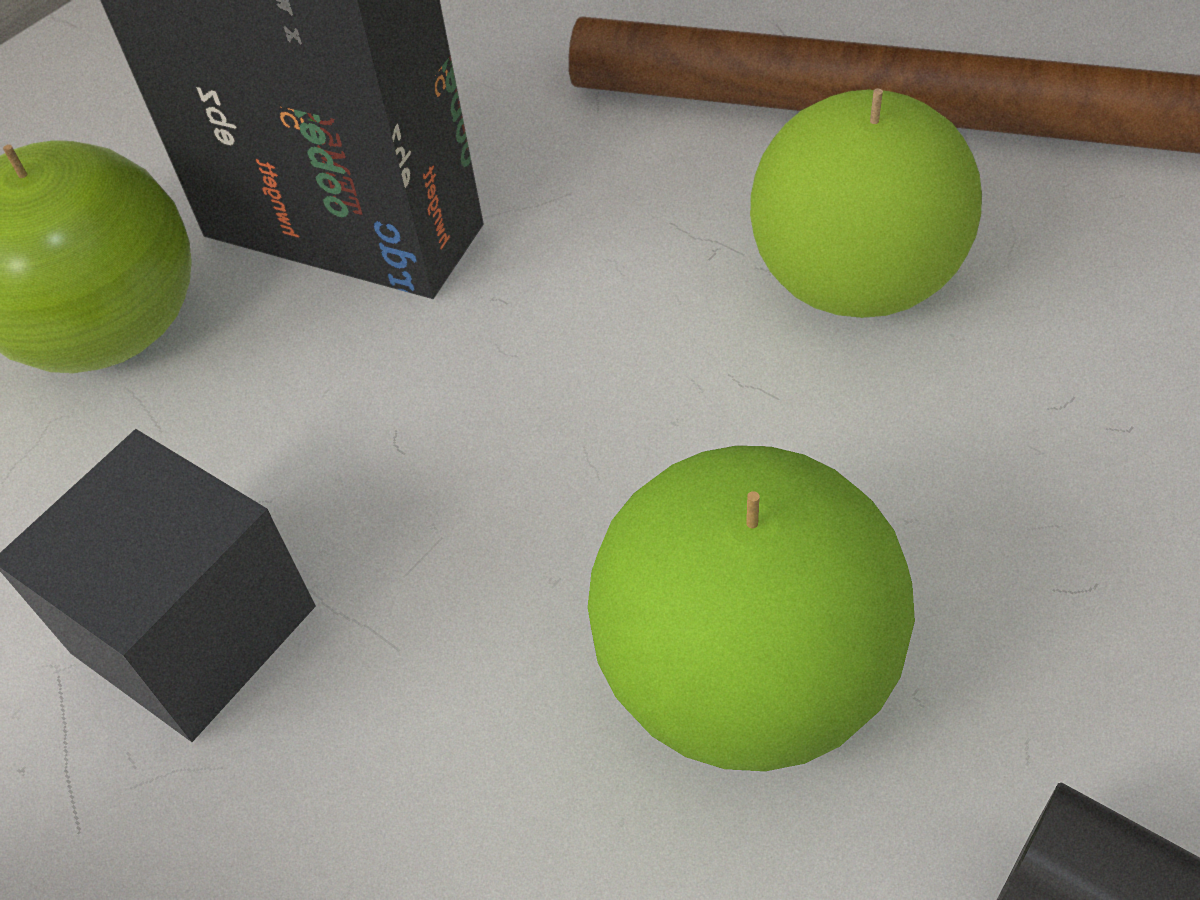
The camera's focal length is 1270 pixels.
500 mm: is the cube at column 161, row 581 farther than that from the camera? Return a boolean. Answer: False
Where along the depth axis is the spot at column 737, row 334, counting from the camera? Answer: 396 mm.
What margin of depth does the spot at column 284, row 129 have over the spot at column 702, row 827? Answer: 75 mm.
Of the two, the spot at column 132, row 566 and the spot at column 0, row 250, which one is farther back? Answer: The spot at column 0, row 250.
